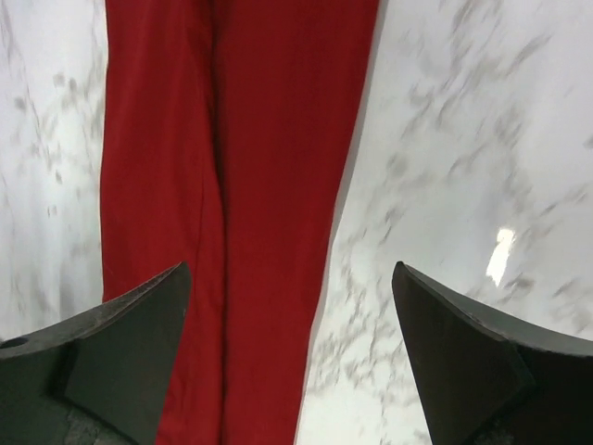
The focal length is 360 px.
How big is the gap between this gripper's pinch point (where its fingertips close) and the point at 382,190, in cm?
10.4

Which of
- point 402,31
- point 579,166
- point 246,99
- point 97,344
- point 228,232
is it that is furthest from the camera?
point 228,232

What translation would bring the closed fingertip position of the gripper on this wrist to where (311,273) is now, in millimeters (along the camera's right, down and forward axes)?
(14, 13, 99)

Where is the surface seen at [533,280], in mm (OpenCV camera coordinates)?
(132, 31, 198)

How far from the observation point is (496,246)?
0.204 meters

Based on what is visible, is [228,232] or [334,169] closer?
[334,169]

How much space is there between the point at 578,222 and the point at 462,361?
0.148 metres

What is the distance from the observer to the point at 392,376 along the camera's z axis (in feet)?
0.780

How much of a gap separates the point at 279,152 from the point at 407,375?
0.169 meters

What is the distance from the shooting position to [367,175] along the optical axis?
0.229 meters

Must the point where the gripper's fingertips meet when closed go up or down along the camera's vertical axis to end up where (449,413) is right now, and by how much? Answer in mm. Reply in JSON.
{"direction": "down", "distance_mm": 31}

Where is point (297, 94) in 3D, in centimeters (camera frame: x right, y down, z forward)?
(0.2, -8.4, 23.5)

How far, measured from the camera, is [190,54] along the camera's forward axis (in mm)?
255

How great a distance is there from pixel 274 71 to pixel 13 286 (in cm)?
39.3

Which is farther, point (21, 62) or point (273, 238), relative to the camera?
point (21, 62)

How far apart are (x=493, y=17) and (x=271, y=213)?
0.172 m

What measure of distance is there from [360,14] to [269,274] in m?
0.177

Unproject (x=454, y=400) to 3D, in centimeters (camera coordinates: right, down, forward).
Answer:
(4.2, 4.7, 9.5)

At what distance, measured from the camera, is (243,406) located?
289mm

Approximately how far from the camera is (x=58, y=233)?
364 mm

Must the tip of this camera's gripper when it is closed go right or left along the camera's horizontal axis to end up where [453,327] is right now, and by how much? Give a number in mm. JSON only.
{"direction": "right", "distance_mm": 44}

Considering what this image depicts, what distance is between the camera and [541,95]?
7.33 inches

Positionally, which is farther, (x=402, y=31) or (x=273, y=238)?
(x=273, y=238)

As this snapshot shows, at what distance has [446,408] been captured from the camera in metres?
0.100

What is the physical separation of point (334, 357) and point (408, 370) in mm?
50

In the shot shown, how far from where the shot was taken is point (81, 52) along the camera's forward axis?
0.320 m

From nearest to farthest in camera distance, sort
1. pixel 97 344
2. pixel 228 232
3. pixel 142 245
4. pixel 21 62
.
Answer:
pixel 97 344, pixel 228 232, pixel 142 245, pixel 21 62
